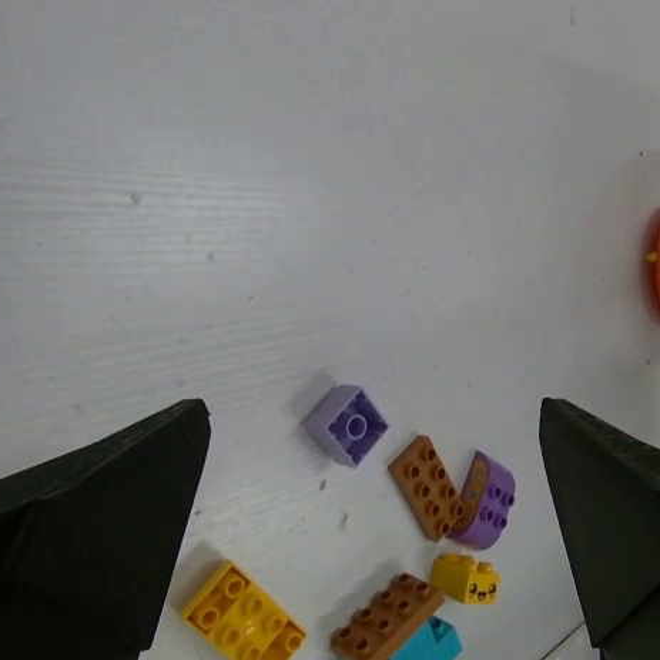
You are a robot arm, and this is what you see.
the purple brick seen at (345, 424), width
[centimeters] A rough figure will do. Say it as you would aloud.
Four centimetres.

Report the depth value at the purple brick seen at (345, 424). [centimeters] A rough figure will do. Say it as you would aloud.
Twenty-nine centimetres.

